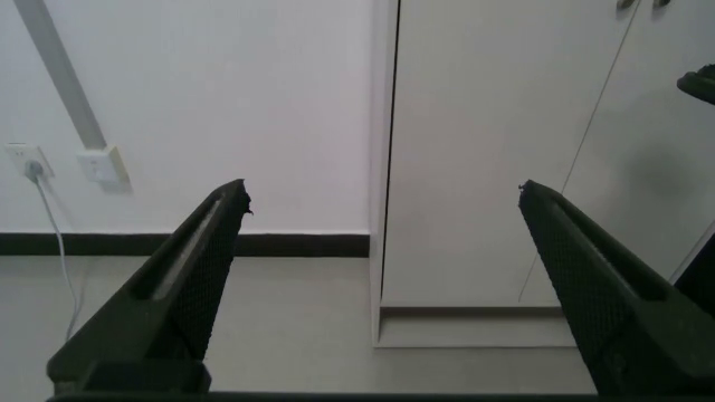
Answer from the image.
Query: point [326, 269] further than 100cm from cam
Write 1 for yes and 0 for no.
Result: 0
Query: point [484, 303] further than 23cm from cam
Write 1 for yes and 0 for no.
Result: 1
Query: point [167, 53] further than 40cm from cam
Write 1 for yes and 0 for no.
Result: 1
Query: point [438, 45] further than 50cm from cam
Write 1 for yes and 0 for no.
Result: 0
Query: point [340, 109] further than 120cm from cam
Write 1 for yes and 0 for no.
Result: 0
Query: point [437, 118] further than 10cm from cam
Write 1 for yes and 0 for no.
Result: 1
Query: What's the depth of point [22, 265] in this frame?
Result: 68.1cm
